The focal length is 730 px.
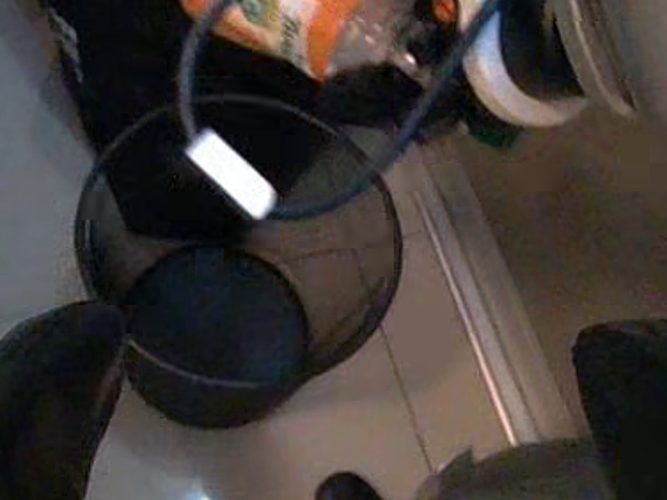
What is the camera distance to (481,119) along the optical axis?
0.265 m

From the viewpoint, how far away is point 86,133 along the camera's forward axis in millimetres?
819

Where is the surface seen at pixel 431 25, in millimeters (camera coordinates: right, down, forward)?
(34, -78, 257)

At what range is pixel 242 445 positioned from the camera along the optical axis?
2.347 ft

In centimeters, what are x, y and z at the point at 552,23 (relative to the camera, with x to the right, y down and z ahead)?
(6.6, -6.9, 22.6)

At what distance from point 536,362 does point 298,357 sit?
26.5cm

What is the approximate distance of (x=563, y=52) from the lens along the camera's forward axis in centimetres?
22.8

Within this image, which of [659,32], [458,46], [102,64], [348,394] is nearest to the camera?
[659,32]

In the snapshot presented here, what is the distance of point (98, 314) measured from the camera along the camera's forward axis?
0.094 metres

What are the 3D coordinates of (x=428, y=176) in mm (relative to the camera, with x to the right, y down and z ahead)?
(112, -87, 876)

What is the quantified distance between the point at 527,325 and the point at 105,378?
75.7 cm

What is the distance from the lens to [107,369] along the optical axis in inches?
3.67

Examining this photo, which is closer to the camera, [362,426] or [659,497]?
[659,497]

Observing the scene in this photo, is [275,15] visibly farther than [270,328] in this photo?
No

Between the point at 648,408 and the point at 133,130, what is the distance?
0.577 meters

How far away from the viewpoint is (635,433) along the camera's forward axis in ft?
0.293

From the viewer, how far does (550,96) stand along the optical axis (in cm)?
24.6

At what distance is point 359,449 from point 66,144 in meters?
0.469

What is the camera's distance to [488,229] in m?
0.828

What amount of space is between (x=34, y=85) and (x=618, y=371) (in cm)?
84.7

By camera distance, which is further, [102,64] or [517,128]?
[102,64]

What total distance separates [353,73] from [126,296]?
0.492m

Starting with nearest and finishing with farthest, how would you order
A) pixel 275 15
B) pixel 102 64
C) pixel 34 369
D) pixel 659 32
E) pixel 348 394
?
pixel 34 369, pixel 659 32, pixel 275 15, pixel 102 64, pixel 348 394
